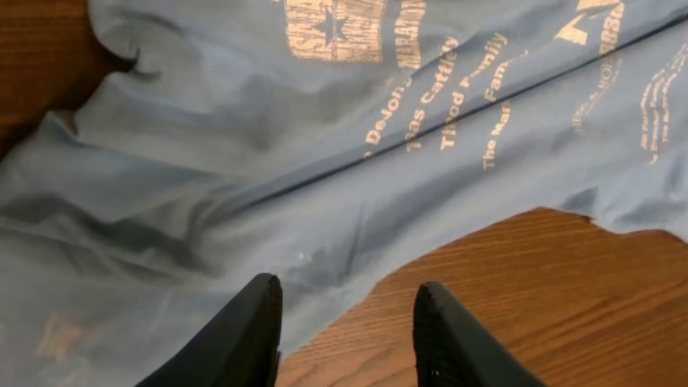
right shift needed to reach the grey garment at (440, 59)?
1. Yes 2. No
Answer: 1
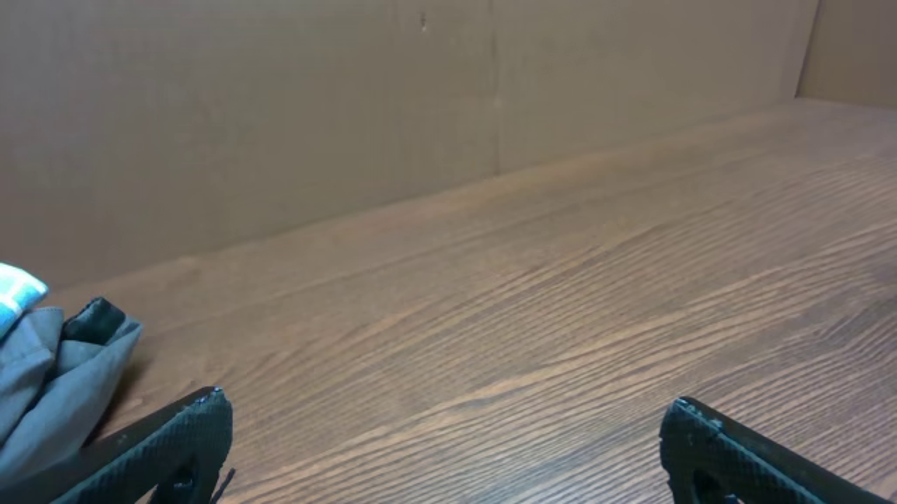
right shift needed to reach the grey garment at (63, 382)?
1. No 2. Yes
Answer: 1
